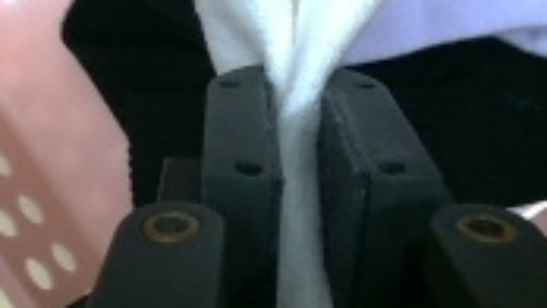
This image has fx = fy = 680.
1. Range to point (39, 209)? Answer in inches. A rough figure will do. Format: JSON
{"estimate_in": 7}
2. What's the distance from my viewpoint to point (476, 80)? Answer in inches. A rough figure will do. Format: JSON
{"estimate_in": 7}
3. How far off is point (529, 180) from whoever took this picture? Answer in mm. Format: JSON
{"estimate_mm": 183}
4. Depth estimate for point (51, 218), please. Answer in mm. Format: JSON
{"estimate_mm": 182}
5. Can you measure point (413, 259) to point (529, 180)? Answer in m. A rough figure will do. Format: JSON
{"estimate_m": 0.11}
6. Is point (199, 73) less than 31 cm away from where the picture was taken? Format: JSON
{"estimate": true}
